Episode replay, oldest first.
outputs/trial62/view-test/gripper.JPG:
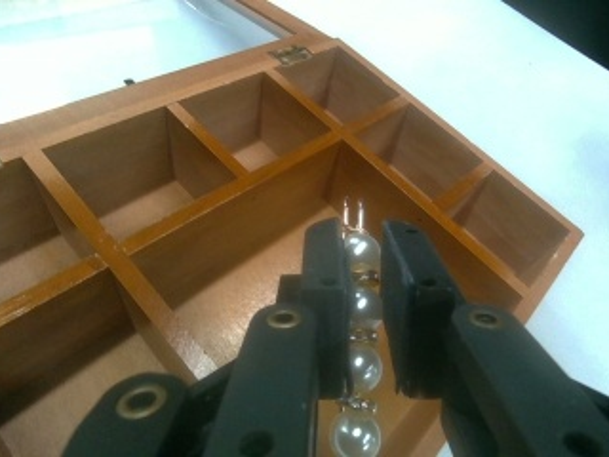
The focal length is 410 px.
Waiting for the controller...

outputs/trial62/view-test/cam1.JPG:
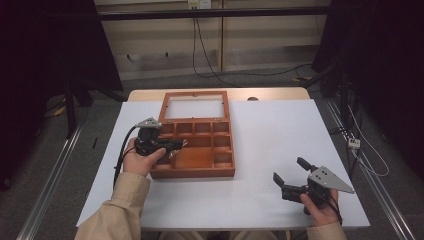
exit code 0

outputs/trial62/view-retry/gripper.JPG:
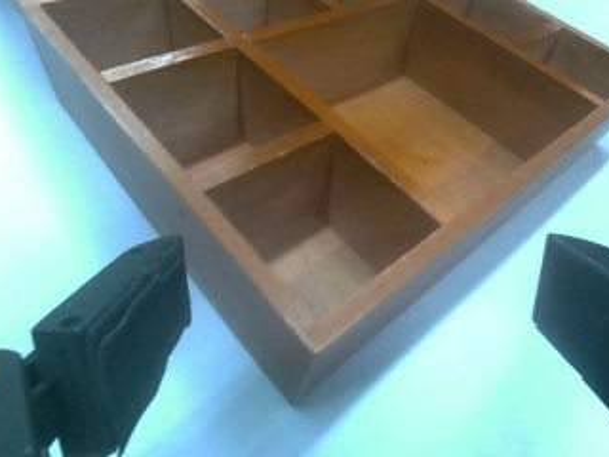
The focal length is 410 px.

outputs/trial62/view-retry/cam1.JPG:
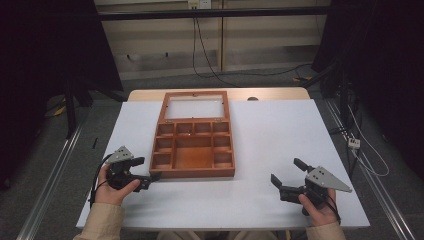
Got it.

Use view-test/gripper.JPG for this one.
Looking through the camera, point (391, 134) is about 10.1 in away.
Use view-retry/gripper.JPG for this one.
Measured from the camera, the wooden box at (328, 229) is 7.3 in away.
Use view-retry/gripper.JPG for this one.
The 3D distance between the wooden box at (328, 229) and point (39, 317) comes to 4.5 in.
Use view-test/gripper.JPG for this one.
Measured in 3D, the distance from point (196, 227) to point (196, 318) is 1.9 in.
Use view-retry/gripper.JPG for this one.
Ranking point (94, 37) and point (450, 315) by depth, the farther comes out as point (94, 37).
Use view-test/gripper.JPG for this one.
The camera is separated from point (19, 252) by 7.7 in.
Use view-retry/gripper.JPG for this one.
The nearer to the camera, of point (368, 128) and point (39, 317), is point (39, 317).
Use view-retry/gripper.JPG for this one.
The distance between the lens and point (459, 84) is 9.7 in.
